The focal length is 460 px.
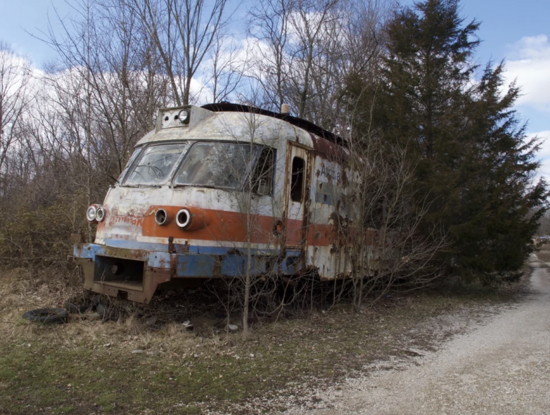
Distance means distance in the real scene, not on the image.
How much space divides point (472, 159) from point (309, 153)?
17.3ft

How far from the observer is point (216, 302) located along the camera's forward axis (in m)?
7.99

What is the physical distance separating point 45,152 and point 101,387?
14462 millimetres

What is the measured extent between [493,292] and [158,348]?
32.0ft

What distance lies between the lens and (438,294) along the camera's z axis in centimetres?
1166

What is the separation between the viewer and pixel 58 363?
5031 mm

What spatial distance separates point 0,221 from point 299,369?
9.83 metres

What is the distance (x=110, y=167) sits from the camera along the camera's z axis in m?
12.6

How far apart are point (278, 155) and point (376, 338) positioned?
307cm

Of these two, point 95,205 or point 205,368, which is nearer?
point 205,368

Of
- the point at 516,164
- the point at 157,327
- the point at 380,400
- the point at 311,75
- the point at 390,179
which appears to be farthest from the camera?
the point at 311,75

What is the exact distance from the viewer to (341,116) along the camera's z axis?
1023cm

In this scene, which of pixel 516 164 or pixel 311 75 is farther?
pixel 311 75

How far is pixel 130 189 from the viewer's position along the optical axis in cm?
683

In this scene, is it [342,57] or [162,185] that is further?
[342,57]

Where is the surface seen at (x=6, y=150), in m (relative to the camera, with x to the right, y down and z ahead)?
(-11.98, -2.53, 20.73)

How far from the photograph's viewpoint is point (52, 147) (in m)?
15.7

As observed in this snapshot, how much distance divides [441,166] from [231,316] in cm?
650

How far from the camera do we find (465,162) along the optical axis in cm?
1090

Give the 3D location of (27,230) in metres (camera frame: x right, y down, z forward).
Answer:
(-5.39, 0.51, 10.09)

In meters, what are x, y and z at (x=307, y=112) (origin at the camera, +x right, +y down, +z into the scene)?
(1.21, -3.56, 17.36)

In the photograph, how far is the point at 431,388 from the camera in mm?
4672

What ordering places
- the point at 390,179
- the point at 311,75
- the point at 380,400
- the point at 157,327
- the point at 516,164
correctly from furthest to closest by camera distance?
the point at 311,75
the point at 516,164
the point at 390,179
the point at 157,327
the point at 380,400
